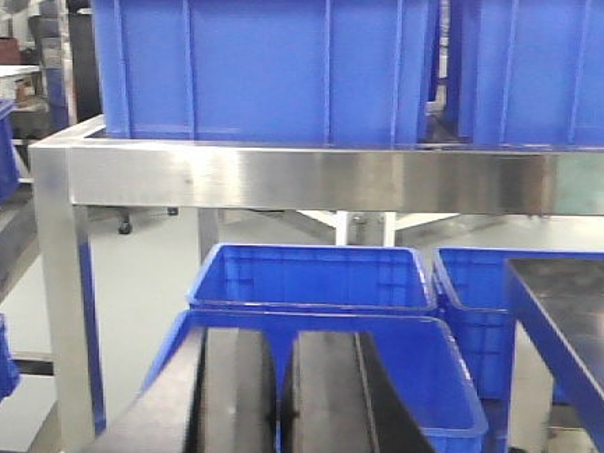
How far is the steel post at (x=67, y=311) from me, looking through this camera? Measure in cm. The range from the camera to the steel post at (x=67, y=311) is 68.5 centimetres.
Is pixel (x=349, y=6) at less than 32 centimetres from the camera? no
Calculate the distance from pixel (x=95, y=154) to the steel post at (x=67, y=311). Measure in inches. The 3D distance between pixel (x=95, y=154) and the steel post at (x=67, y=311) comes to 6.5 inches.
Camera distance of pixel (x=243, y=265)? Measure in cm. The camera is separated from pixel (x=243, y=265) by 145.1 centimetres.
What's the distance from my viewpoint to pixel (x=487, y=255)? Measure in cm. Looking through the camera, pixel (x=487, y=255) is about 133.9 centimetres away.
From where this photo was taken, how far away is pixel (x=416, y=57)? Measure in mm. The estimated depth of pixel (x=416, y=57) from the camera is 658 millimetres.
